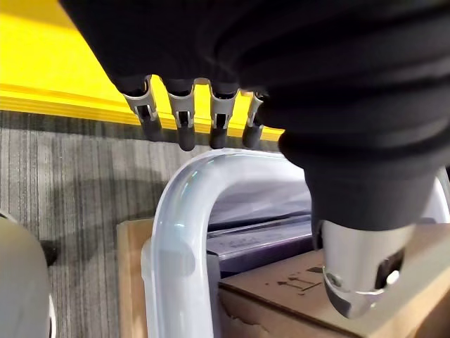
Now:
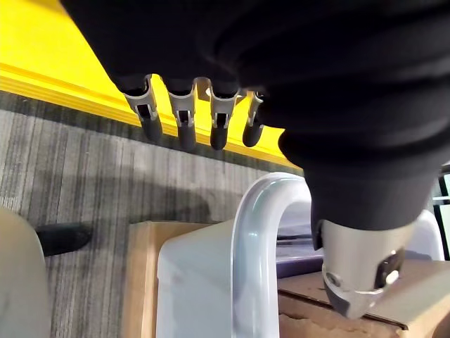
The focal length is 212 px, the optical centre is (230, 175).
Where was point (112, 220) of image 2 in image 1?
[97, 223]
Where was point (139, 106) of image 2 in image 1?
on the gripper
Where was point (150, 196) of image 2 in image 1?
[136, 194]
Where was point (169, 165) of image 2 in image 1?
[152, 159]
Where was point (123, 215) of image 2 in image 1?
[109, 217]
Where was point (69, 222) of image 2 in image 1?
[51, 233]
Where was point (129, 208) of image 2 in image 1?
[114, 208]
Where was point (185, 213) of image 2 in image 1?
hidden
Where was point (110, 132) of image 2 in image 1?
[82, 132]
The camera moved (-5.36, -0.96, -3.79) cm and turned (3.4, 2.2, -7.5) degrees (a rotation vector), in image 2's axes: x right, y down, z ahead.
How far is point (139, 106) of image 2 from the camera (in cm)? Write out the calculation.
Same point in image 1: it moves with the camera, so can't triangulate
Depth by eye ≈ 13.6 cm
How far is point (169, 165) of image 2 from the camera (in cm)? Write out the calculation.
Same point in image 1: (152, 159)
Lens distortion: small
Without the rotation = (152, 159) rotated by (-3.4, -2.2, 7.5) degrees = (145, 161)
Disparity in x = 145 - 169 = -24 px
Pixels from centre = 145 - 230 = -85 px
Depth = (focal length · move right - pixels from centre · move ahead) / disparity = (212 · (-5.36) - (-85) · (-3.79)) / (-24) = (-1136.32 - 322.15) / (-24) = -1458.47 / (-24) = 60.8 cm
